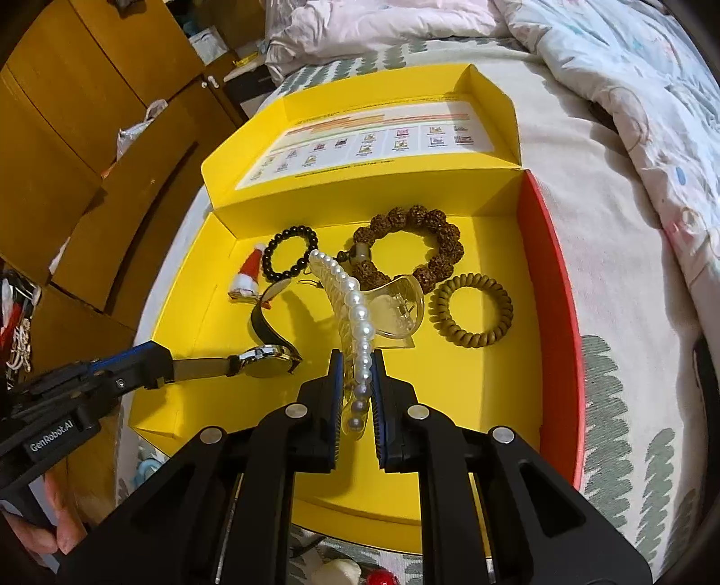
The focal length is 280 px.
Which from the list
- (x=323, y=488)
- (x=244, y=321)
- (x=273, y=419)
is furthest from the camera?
(x=244, y=321)

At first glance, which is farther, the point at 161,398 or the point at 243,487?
the point at 161,398

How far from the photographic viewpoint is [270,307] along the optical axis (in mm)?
247

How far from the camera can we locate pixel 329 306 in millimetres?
228

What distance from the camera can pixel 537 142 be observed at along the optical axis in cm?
24.1

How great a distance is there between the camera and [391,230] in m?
0.25

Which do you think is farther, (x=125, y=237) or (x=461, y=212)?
(x=125, y=237)

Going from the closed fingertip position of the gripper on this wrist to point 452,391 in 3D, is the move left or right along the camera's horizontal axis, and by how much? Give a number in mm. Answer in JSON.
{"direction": "right", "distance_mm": 62}

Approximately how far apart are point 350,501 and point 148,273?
1021mm

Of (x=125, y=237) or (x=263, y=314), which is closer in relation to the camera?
(x=263, y=314)

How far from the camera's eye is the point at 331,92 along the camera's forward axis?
14.72 inches

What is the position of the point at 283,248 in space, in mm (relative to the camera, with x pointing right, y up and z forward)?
(-76, 42, 285)

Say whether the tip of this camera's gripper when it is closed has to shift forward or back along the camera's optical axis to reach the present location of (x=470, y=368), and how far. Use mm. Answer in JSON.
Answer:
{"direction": "forward", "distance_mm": 38}

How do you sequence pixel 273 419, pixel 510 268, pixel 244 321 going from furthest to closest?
pixel 244 321 → pixel 510 268 → pixel 273 419

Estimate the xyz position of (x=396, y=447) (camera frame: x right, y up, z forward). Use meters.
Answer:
(0.012, -0.045, 0.069)

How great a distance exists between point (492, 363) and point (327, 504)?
147 mm

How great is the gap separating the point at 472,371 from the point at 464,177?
5.91 inches

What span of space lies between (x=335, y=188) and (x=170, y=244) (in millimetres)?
967

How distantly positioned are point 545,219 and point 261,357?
0.23 meters

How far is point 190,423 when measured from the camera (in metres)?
0.21

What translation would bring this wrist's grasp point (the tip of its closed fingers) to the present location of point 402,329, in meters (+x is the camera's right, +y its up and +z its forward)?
(0.023, 0.015, 0.013)

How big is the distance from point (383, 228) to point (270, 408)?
0.18 m

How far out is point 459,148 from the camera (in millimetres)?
215

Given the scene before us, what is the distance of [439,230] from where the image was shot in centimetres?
21.5

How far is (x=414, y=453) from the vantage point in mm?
67

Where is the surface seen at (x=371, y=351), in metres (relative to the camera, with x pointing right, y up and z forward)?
(0.007, -0.026, 0.114)

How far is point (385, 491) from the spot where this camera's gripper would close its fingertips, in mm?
95
